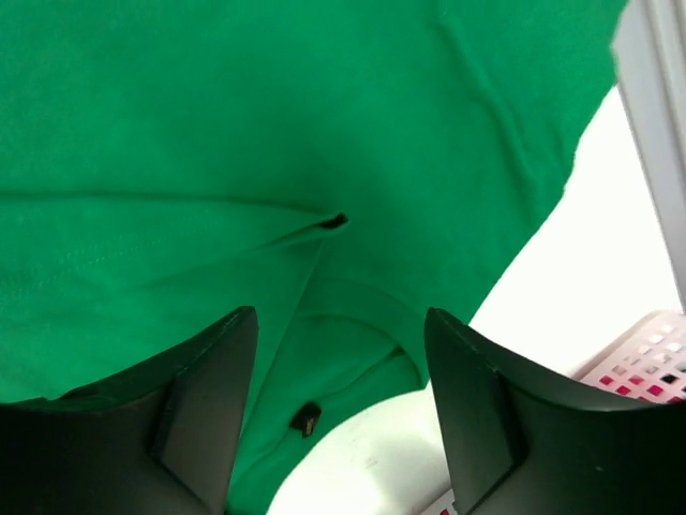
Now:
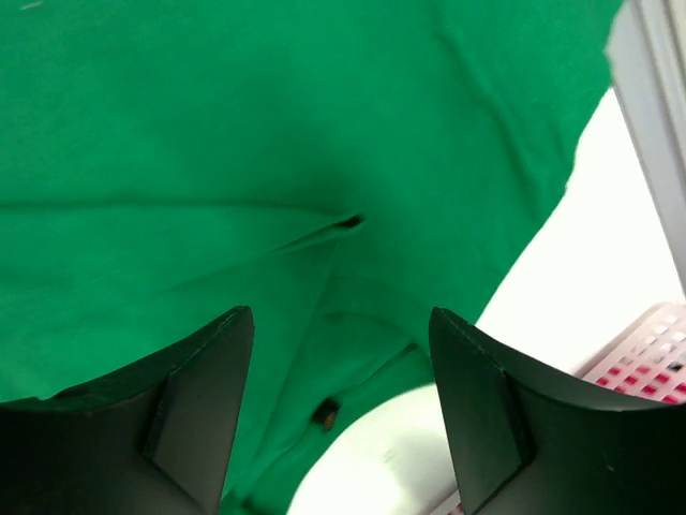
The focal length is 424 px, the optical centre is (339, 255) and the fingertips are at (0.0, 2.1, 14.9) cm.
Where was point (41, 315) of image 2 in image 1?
out of view
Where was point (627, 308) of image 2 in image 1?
[622, 316]
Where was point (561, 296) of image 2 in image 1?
[554, 302]
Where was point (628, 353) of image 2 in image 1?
[621, 362]
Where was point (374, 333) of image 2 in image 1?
[358, 337]
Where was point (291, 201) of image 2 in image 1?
[271, 198]
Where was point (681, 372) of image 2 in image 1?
[675, 384]
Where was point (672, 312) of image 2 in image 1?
[668, 321]
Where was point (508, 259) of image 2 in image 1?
[500, 264]
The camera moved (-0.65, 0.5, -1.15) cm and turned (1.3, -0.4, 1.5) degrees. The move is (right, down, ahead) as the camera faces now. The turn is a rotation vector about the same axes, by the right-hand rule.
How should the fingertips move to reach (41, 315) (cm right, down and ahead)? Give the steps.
Match in image 1: out of view, so can't triangulate
Depth by eye: about 18.2 cm
Right of the camera: about -13.0 cm
Down from the camera: about 2.6 cm
From the fingertips = (right, down, depth) - fingertips = (-13.0, 2.6, 18.2) - (0.0, 2.1, 14.9) = (-13.0, 0.5, 3.3) cm
Between the fingers? no
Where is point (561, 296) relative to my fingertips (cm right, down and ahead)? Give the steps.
Match in image 1: (554, 302)
Lens distortion: small
Corrected for the turn = (554, 302) rotated by (-1.3, 0.4, -1.5) degrees = (560, 306)
Parallax in y = 306 - 296 = 10 px
Pixels from centre = 306 - 255 = 51 px
Depth = (focal length * move down - pixels from centre * move ahead) / parallax = (424 * 0.5 - 51 * (-1.15)) / 10 = (212 - (-58.65)) / 10 = 270.65 / 10 = 27.1 cm
Right of the camera = (x - centre x) * depth / focal length = (561 - 339) * 27.1 / 424 = 14.2 cm
Down from the camera = (y - centre y) * depth / focal length = (296 - 255) * 27.1 / 424 = 2.6 cm
From the fingertips = (right, down, depth) - fingertips = (14.2, 2.6, 27.1) - (0.0, 2.1, 14.9) = (14.2, 0.5, 12.2) cm
Between the fingers? no
